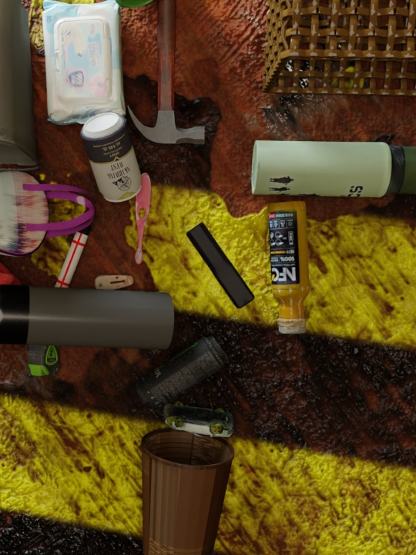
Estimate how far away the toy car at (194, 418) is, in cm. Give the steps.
Endpoints: (163, 414), (234, 425)
Actual span ~ 10.5 cm
Apparent span = sqrt((234 - 163)**2 + (425 - 414)**2) = 72 px
Focal length ~ 710 px
Depth = focal length * actual span / apparent span = 710 * 10.5 / 72 = 103.5 cm
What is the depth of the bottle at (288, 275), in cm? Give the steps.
Endpoints: (286, 201), (291, 334)
Actual span ~ 18.9 cm
Apparent span = sqrt((291 - 286)**2 + (334 - 201)**2) = 133 px
Depth = focal length * actual span / apparent span = 710 * 18.9 / 133 = 100.9 cm
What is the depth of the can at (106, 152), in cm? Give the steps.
Endpoints: (98, 114), (127, 200)
Actual span ~ 12.8 cm
Apparent span = sqrt((127 - 98)**2 + (200 - 114)**2) = 91 px
Depth = focal length * actual span / apparent span = 710 * 12.8 / 91 = 99.9 cm
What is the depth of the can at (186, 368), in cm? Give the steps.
Endpoints: (141, 400), (222, 347)
Actual span ~ 14.0 cm
Apparent span = sqrt((222 - 141)**2 + (400 - 347)**2) = 97 px
Depth = focal length * actual span / apparent span = 710 * 14.0 / 97 = 102.5 cm
